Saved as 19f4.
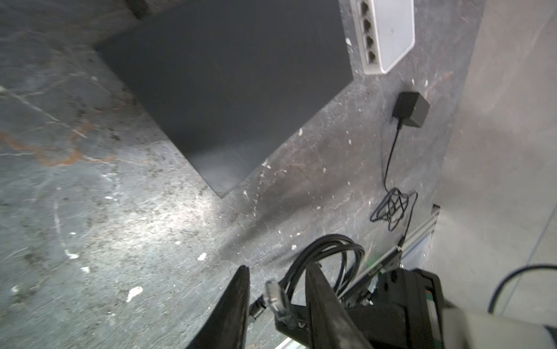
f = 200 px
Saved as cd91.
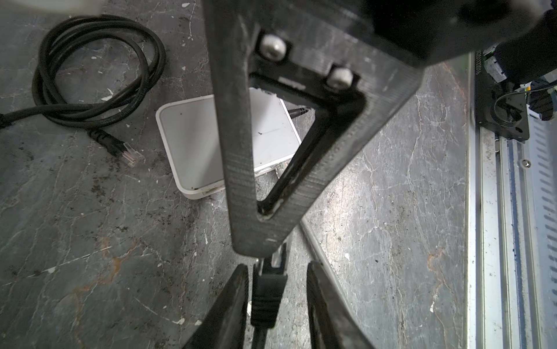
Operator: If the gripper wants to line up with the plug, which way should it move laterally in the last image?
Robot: left
